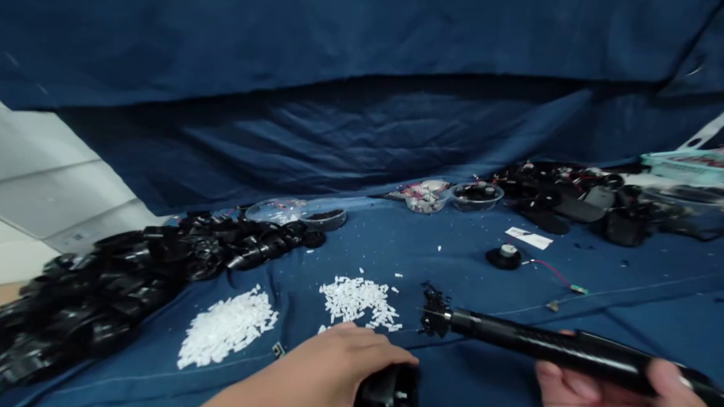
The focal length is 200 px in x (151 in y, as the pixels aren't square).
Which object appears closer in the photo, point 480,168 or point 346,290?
point 346,290

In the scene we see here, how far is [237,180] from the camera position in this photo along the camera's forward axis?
541 millimetres

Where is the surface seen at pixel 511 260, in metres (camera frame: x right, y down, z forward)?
(0.282, 0.143, 0.354)

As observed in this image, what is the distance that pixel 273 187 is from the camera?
57.6cm

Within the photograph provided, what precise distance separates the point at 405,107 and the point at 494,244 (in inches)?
18.22

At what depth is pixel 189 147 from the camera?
1.518 ft

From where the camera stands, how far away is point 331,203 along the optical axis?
673 mm

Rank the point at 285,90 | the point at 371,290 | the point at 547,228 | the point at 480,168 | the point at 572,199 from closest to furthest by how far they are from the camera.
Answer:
1. the point at 371,290
2. the point at 285,90
3. the point at 547,228
4. the point at 572,199
5. the point at 480,168

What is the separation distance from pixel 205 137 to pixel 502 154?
0.802 m

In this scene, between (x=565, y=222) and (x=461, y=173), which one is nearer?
(x=565, y=222)

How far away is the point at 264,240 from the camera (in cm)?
44.7

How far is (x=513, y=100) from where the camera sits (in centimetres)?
47.4

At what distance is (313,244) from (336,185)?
24.5 centimetres

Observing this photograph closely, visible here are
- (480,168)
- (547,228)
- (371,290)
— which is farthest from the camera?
(480,168)

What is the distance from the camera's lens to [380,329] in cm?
28.6

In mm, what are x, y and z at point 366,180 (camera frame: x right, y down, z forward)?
(16, -97, 625)

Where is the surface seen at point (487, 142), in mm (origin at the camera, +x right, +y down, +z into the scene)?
(380, -245, 573)

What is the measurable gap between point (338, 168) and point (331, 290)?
0.392m

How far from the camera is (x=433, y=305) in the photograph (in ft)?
1.003

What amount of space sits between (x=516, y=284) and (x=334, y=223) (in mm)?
422

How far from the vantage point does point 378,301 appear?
12.80 inches

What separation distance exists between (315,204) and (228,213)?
0.250 metres

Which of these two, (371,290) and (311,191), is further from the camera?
(311,191)
